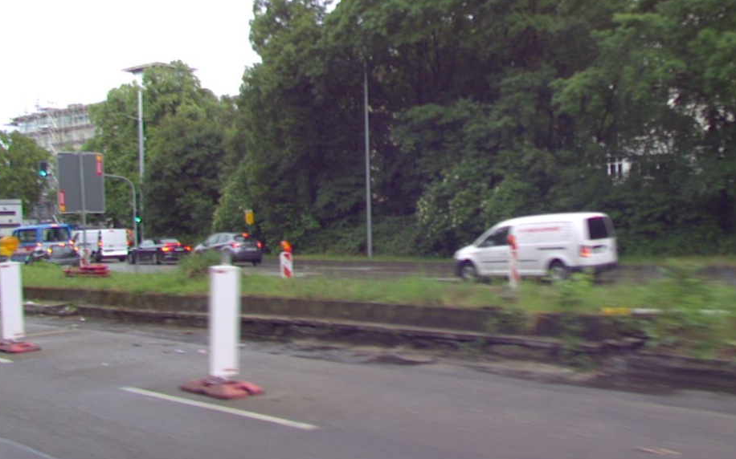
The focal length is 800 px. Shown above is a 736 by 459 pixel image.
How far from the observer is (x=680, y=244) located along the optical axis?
29.0 metres

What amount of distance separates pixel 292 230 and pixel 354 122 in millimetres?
7011

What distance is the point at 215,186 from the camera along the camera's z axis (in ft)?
185

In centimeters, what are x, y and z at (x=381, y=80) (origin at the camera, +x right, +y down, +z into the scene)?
(90, -937, 5215)

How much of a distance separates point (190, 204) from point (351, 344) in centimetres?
4636

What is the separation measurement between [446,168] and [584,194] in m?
8.25

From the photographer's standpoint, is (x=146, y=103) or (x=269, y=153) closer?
(x=269, y=153)

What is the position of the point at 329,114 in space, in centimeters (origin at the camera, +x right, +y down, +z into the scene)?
(-205, -616, 4451)

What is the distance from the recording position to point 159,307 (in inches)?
645

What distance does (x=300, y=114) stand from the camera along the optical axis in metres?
43.2

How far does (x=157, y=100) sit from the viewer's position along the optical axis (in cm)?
8035

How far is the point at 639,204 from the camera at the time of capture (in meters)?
30.2

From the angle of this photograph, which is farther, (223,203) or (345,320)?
(223,203)

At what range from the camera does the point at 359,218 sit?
45930 mm

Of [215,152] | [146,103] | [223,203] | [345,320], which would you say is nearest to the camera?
[345,320]

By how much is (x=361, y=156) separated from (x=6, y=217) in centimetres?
4594

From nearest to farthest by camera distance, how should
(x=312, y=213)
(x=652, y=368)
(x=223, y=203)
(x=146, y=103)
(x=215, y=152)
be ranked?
1. (x=652, y=368)
2. (x=312, y=213)
3. (x=223, y=203)
4. (x=215, y=152)
5. (x=146, y=103)

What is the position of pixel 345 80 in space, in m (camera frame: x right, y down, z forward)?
(-1.30, -8.89, 49.51)

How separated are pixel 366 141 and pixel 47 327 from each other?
26.1 m

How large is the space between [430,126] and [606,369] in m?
33.0

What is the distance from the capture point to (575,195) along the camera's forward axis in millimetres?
32906

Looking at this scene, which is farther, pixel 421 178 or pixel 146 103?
pixel 146 103

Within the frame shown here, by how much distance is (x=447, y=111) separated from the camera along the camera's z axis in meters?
40.2
